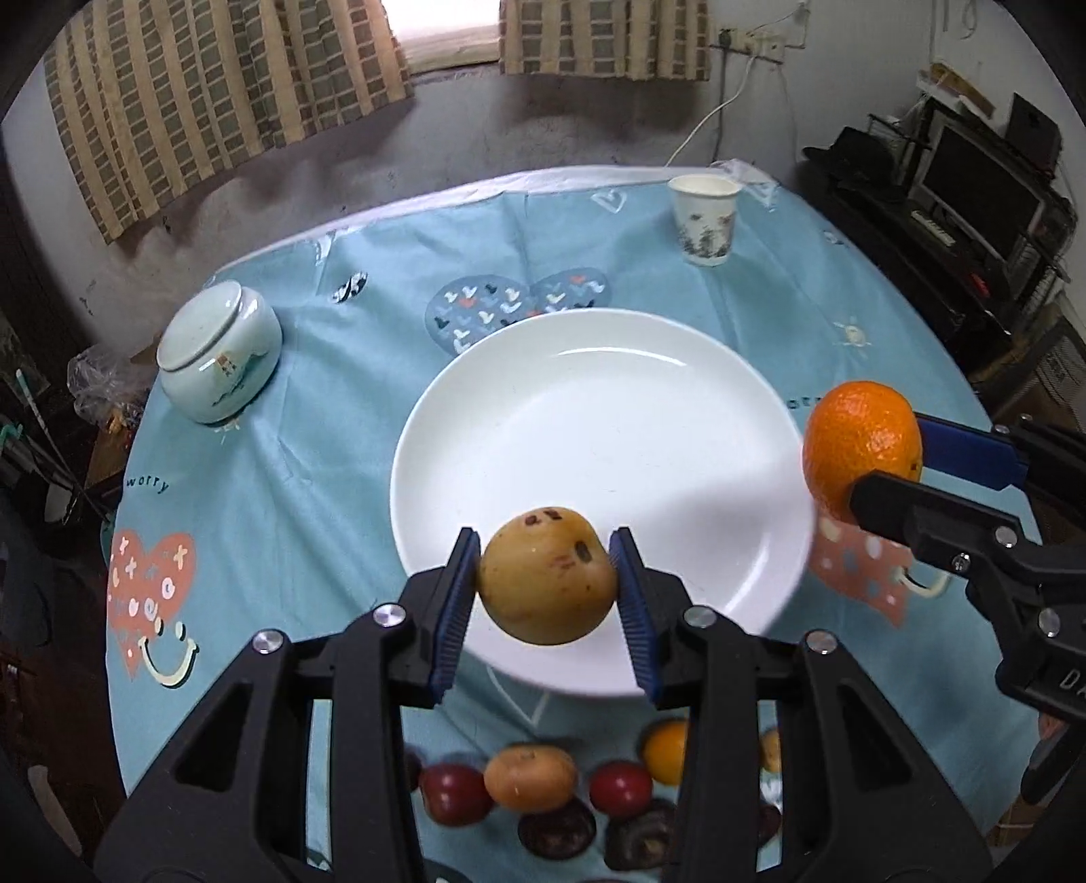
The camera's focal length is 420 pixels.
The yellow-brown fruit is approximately 1.3 inches in width.
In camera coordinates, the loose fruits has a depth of 5.5 inches.
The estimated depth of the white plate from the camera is 11.1 inches.
